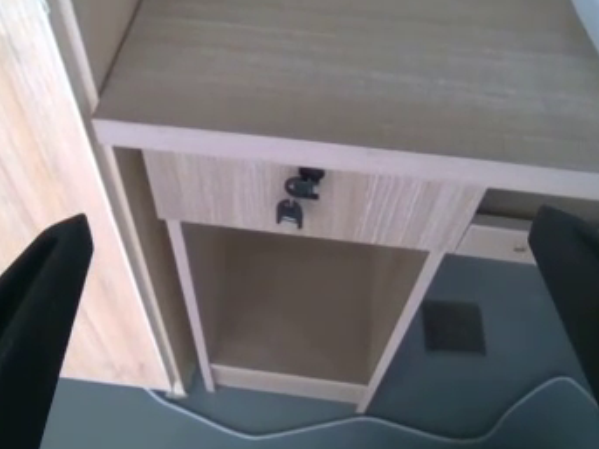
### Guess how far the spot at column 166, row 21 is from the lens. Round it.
About 51 cm

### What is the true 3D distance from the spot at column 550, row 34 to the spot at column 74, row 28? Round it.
About 40 cm

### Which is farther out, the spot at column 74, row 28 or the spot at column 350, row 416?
The spot at column 350, row 416

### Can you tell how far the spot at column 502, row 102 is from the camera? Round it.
About 48 cm

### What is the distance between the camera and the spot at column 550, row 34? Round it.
About 54 cm

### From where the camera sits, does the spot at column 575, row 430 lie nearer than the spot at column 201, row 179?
Nope

